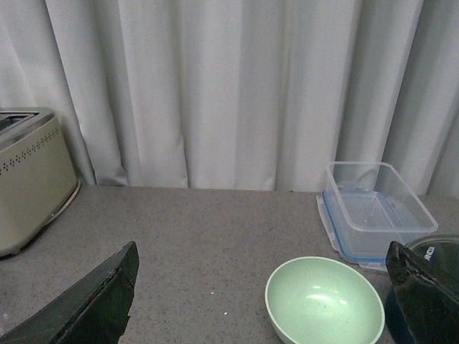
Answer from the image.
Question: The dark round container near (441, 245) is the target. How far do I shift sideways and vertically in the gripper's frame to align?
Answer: 258 millimeters to the right, 192 millimeters down

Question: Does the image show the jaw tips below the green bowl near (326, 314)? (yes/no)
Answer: No

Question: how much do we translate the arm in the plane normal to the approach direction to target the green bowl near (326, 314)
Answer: 117 millimeters to the right, 280 millimeters down

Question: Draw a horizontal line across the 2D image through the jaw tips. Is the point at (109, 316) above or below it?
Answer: Below

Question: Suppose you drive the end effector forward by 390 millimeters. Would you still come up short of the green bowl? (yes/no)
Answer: No

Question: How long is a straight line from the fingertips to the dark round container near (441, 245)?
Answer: 386 millimeters

